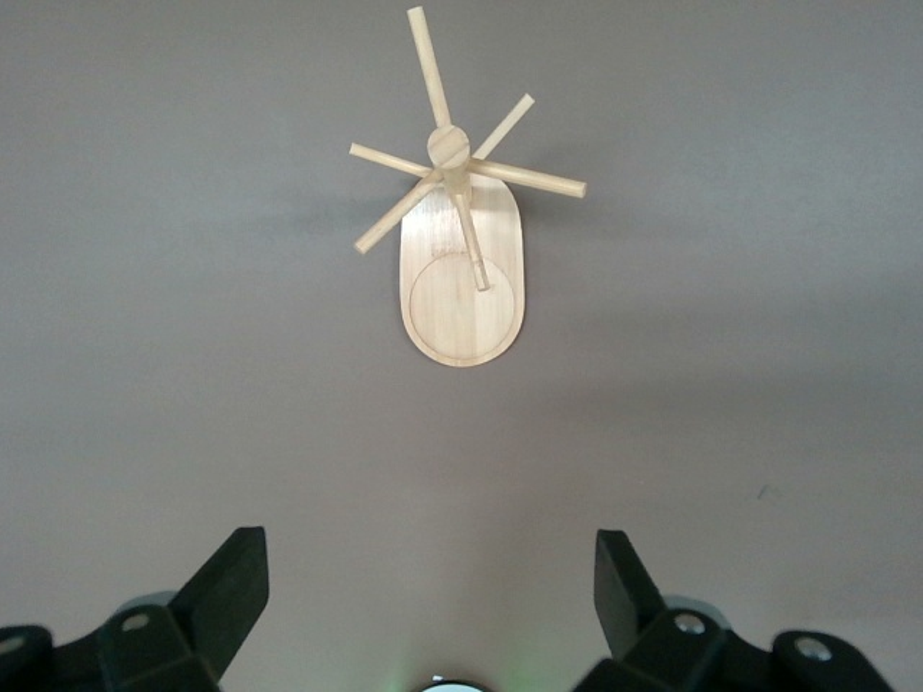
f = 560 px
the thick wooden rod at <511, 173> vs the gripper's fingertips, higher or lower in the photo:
higher
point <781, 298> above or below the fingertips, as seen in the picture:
above
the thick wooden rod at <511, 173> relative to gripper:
right 4.1 centimeters, up 16.6 centimeters and forward 23.8 centimeters
